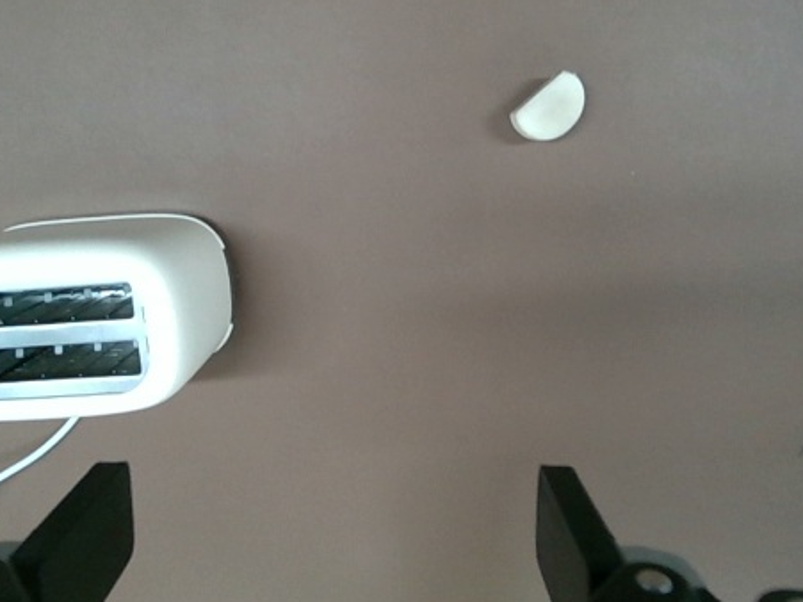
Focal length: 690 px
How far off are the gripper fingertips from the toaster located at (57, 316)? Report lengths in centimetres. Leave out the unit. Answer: 42.0
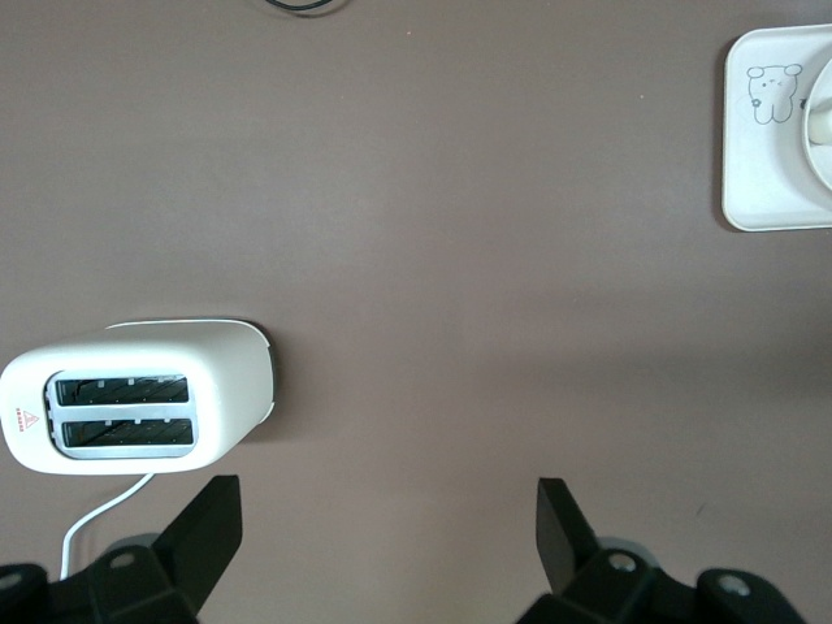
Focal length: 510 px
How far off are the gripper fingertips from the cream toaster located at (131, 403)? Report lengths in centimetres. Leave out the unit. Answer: 42.8
